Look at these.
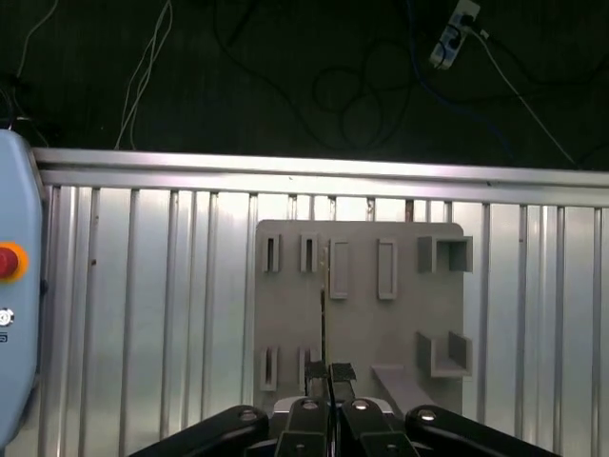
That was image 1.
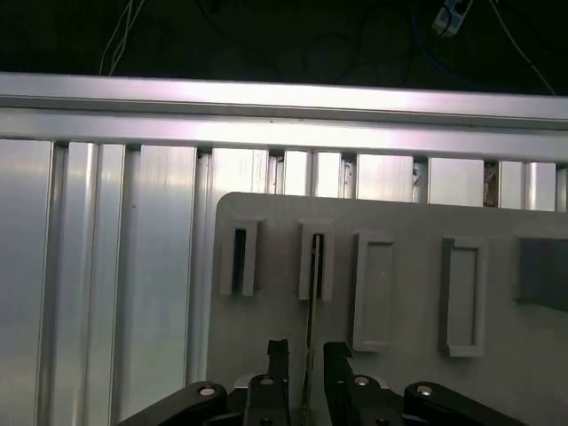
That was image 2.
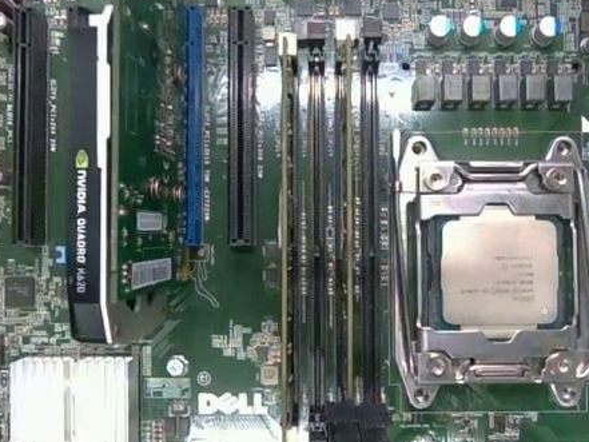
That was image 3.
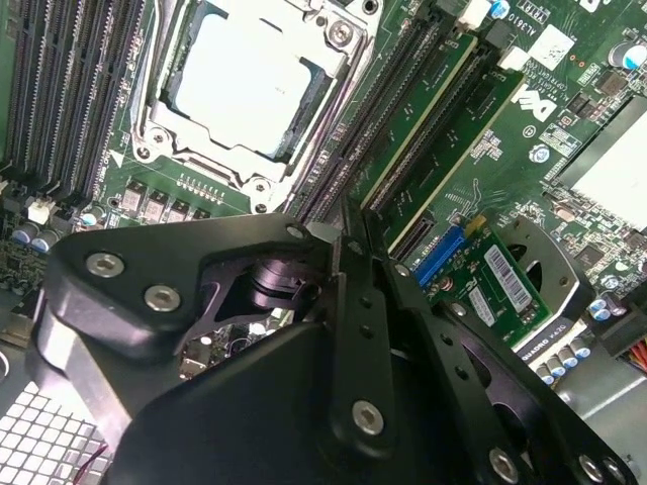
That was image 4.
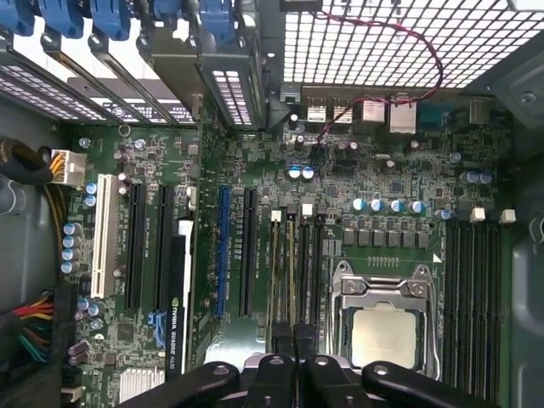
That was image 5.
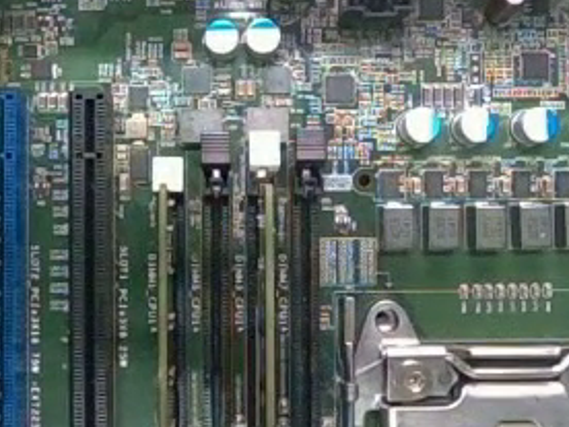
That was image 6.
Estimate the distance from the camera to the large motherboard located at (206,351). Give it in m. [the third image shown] 0.204m
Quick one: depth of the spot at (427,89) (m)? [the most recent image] 0.193m
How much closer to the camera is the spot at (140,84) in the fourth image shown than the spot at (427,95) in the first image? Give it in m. 1.082m
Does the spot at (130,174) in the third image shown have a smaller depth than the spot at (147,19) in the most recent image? yep
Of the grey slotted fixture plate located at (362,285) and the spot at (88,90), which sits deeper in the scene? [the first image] the spot at (88,90)
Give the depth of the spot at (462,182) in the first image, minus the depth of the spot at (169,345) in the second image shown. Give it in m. 0.198m
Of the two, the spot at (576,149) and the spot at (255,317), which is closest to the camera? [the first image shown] the spot at (255,317)
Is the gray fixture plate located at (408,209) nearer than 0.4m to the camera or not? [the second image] yep
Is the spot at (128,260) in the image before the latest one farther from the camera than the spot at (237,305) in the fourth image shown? yep
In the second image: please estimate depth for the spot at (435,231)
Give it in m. 0.184m
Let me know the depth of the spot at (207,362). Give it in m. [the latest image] 0.189m
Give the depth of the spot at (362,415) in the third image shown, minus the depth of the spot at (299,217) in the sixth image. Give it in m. -0.048m
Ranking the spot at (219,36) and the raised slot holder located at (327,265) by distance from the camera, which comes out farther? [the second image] the spot at (219,36)
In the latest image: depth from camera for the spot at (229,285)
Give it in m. 0.189m
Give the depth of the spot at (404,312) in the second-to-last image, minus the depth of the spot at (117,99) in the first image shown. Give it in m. -0.988m
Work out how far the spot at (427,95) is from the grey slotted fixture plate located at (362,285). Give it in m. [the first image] 1.064m
